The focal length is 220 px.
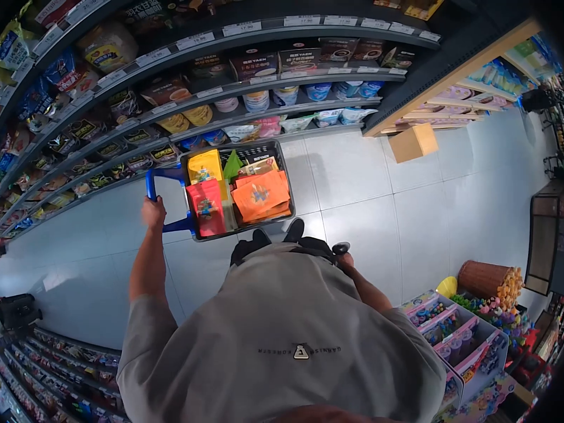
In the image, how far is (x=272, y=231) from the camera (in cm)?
143.8

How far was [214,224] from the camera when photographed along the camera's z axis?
2.713 ft

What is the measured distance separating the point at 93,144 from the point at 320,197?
136.1 cm

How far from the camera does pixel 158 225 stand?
21.29 inches

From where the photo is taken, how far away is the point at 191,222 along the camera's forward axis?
2.637 feet

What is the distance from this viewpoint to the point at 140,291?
0.341 m

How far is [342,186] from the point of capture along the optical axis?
1441mm

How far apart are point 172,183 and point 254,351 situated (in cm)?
78.7

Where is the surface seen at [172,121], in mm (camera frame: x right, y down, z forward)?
(-489, -411, 830)

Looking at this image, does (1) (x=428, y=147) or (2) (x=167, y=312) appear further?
(1) (x=428, y=147)

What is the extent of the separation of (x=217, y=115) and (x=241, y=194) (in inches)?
19.55

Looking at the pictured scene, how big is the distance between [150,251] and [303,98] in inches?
38.48

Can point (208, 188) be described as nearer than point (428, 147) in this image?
Yes

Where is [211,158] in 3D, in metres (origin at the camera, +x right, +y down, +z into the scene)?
(-0.289, -0.222, 0.844)

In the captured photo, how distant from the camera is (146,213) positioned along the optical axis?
0.567 m

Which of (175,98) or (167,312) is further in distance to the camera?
(175,98)

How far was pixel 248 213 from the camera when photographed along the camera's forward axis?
0.927 metres

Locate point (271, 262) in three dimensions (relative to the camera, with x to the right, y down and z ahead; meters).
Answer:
(-0.021, 0.104, 0.433)

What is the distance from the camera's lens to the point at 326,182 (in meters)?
1.437

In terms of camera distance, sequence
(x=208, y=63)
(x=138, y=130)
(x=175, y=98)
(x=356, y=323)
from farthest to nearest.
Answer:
(x=138, y=130)
(x=175, y=98)
(x=208, y=63)
(x=356, y=323)

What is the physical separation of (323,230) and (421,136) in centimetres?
92.5

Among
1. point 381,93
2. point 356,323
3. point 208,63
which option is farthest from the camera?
point 381,93

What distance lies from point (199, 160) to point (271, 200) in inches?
14.02
